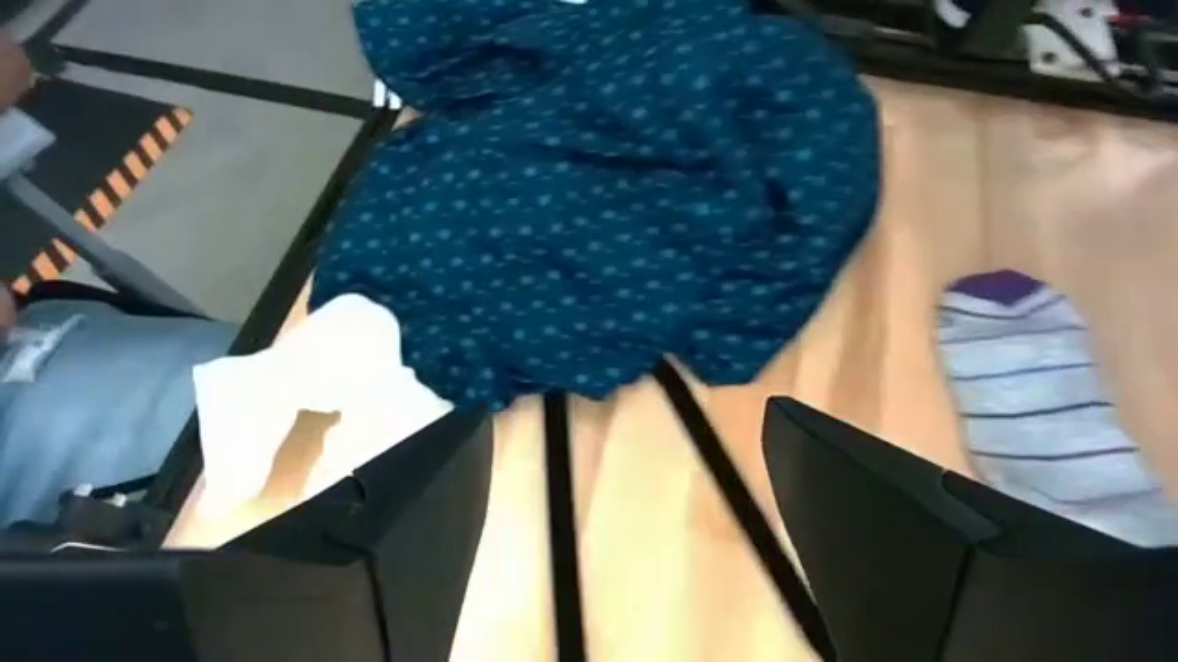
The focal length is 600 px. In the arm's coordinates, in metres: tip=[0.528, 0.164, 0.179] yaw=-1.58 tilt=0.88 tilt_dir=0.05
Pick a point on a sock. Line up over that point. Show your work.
Sock: pixel (1053, 449)
Going straight down, the gripper lands at: (636, 577)
Gap right in the image ≈ 0.198 m
Gap up in the image ≈ 0.054 m
Image right, in the arm's axes = (cos(yaw), sin(yaw)) = (cos(-1.58), sin(-1.58)) = (-0.009, -1.000)
Image up, in the arm's axes = (-sin(yaw), cos(yaw)) = (1.000, -0.009)
Move = gap right × image right + gap up × image up = 0.198 × (-0.009, -1.000) + 0.054 × (1.000, -0.009) = (0.052, -0.198) m
New position = tip + move = (0.528, 0.164) + (0.052, -0.198) = (0.580, -0.034) m
Length of the move = √(0.052² + (-0.198)²) = 0.205 m
Lined up before moving (within 0.02 m)? 0.205 ≥ 0.02, so no
